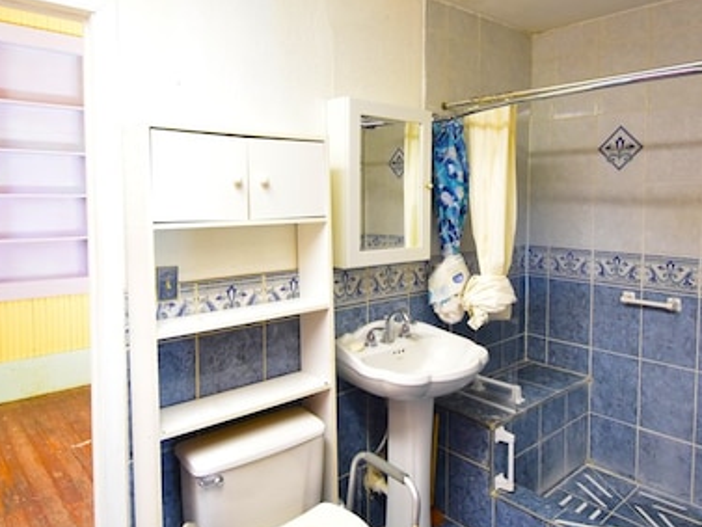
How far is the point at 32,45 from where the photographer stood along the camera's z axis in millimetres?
3737

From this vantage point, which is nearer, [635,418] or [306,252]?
[306,252]

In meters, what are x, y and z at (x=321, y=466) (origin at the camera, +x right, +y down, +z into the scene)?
(-0.10, 0.70, 1.90)

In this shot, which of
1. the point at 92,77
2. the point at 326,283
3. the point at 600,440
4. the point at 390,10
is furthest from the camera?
the point at 600,440

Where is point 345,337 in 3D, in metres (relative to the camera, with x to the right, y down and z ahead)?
(-0.02, 0.29, 2.16)

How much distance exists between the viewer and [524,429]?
2.36 meters

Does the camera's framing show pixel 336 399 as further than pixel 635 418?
No

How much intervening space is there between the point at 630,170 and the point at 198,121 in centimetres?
196

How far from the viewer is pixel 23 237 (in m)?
3.80

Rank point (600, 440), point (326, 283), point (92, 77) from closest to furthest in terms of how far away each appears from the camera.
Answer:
1. point (92, 77)
2. point (326, 283)
3. point (600, 440)

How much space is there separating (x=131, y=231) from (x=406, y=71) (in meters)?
1.36

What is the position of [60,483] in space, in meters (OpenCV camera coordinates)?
(-1.47, 1.12, 2.87)

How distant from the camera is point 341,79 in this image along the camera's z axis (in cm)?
213

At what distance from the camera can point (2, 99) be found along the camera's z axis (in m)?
3.67

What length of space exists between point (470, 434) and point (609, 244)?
1155mm

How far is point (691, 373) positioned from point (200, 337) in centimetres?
209

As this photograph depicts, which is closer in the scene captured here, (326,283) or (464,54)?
(326,283)

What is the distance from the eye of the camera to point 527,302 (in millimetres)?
2964

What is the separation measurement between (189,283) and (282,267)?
1.14 feet

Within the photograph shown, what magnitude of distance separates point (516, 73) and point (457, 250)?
1103mm

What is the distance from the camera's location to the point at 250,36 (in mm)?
1880

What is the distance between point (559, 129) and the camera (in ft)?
9.28

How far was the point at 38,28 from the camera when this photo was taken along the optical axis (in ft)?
12.3
